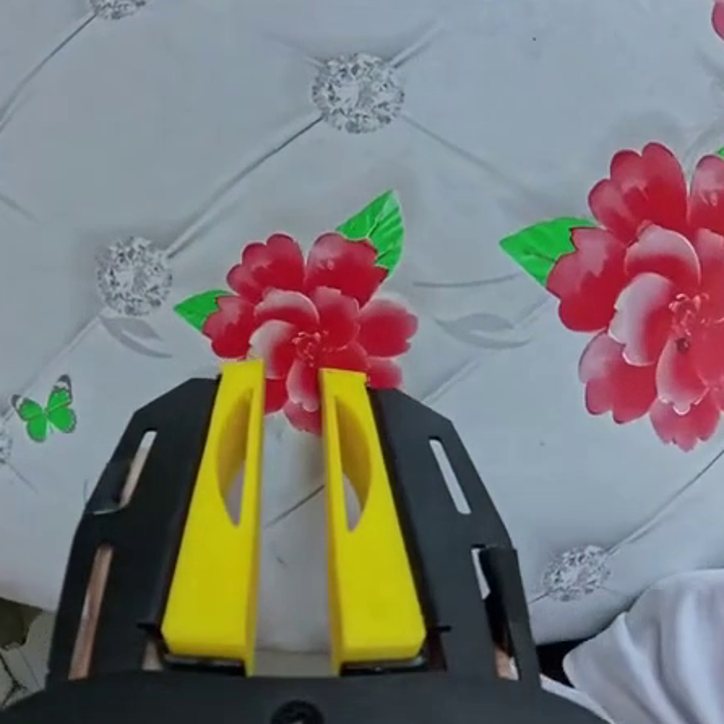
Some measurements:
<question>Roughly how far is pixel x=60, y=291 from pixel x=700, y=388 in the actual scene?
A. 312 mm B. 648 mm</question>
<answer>A</answer>
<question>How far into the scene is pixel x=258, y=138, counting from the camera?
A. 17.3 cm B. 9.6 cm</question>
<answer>A</answer>
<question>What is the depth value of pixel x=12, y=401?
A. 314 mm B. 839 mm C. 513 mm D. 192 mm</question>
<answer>D</answer>
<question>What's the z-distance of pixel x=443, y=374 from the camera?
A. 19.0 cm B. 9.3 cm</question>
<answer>A</answer>
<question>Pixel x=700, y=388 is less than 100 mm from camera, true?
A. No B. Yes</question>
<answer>A</answer>
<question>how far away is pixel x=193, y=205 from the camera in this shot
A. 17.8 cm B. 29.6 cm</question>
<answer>A</answer>
